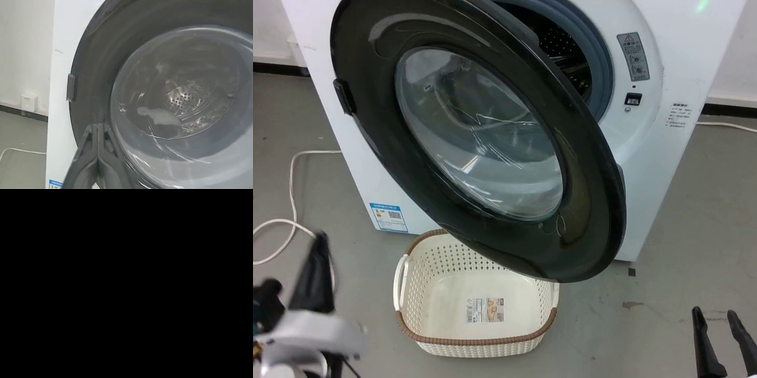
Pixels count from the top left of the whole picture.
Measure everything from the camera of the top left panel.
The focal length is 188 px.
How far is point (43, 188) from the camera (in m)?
0.724
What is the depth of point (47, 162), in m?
0.561
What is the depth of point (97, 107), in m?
0.428
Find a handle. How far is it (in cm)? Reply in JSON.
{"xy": [71, 87], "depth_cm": 40.4}
